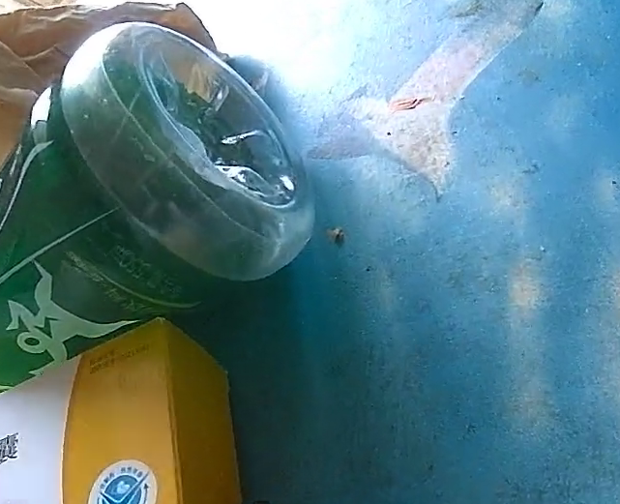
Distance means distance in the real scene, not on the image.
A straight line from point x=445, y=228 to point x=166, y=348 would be 67 millimeters long.
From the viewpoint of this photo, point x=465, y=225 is 130 millimeters away.
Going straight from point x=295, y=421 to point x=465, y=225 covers 60 millimeters.
